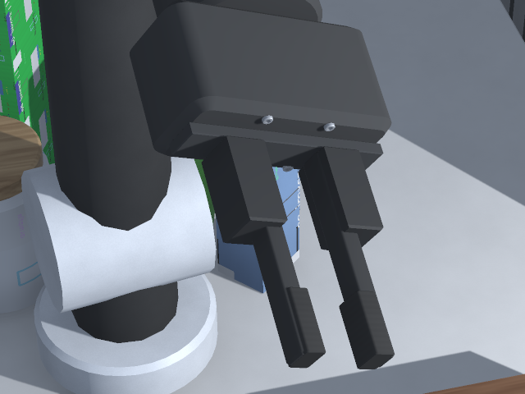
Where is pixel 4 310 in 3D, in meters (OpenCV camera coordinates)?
(-0.180, 0.079, 1.271)

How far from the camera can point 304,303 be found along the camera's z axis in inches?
30.05

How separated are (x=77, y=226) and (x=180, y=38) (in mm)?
362

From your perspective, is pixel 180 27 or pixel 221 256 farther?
pixel 221 256

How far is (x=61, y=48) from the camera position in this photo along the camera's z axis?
1044mm

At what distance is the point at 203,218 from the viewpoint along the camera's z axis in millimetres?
1154

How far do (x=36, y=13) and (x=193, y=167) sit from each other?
0.203m

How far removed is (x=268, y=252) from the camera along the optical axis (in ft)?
2.538

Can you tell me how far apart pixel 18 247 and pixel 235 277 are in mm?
160

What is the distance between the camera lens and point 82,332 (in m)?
1.218

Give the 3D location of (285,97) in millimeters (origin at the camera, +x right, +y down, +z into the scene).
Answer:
(10, -44, 801)

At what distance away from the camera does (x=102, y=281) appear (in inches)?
45.19

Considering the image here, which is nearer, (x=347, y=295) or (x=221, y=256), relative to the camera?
(x=347, y=295)

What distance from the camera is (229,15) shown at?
0.809 metres

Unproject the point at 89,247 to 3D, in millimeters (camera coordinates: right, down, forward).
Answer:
(-108, 31, 1135)

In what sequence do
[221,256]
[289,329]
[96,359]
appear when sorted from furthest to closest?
[221,256], [96,359], [289,329]

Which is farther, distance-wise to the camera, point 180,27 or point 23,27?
point 23,27

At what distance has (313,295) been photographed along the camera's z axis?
4.233 feet

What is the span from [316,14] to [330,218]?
10.0cm

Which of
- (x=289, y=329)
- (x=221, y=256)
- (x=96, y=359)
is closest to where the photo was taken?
(x=289, y=329)

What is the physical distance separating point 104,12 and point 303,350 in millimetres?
330

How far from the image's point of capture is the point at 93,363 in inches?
47.14

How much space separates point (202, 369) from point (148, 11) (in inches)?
11.72
